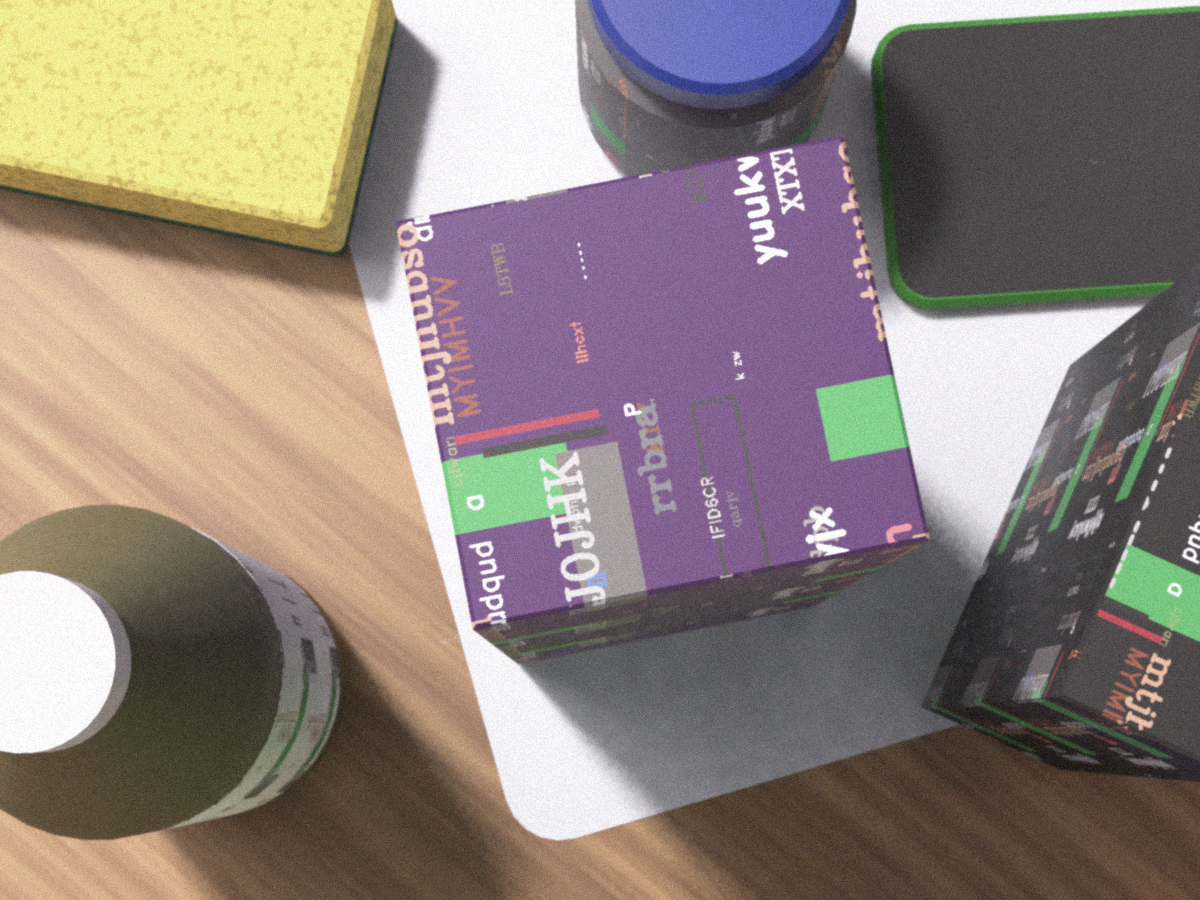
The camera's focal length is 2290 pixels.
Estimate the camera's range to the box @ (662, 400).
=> 37.6 centimetres
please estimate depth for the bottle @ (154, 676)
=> 40.7 centimetres
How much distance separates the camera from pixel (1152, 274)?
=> 57.5 centimetres
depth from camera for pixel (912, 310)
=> 58.2 centimetres
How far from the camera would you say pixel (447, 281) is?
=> 37.9 centimetres
